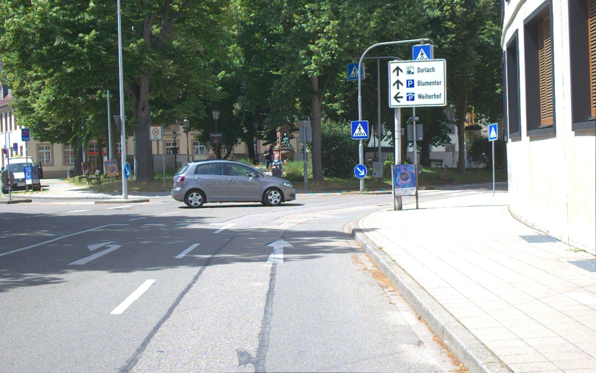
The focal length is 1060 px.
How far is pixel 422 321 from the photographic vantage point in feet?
32.1

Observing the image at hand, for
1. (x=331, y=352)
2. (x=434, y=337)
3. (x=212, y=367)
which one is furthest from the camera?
(x=434, y=337)

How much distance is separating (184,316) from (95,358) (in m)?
2.17

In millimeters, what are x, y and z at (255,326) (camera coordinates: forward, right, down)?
(9473, -357, 1274)

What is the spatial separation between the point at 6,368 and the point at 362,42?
43.9 meters

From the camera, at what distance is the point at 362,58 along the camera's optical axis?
5064cm

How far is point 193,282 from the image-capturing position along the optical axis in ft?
42.3

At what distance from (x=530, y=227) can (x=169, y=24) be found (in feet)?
124

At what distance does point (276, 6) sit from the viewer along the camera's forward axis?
54.4 m

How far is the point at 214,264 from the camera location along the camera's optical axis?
15.2 m

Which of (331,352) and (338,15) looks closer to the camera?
(331,352)

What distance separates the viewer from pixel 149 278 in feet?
43.8

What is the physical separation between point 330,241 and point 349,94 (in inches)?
1679

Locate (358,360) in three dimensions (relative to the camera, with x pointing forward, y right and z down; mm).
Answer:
(7867, 458, 1307)

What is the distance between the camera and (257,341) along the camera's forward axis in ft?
28.7

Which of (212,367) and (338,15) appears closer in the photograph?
(212,367)

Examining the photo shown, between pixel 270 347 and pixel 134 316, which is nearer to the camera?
pixel 270 347

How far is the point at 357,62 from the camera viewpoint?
54660 millimetres

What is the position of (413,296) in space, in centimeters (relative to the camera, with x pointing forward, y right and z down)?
(1122, 124, 119)

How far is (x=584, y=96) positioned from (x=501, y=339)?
23.9 ft

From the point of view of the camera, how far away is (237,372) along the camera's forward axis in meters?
7.42

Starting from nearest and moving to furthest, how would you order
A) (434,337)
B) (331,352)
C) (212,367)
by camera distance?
(212,367) → (331,352) → (434,337)

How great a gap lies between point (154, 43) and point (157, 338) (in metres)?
40.7
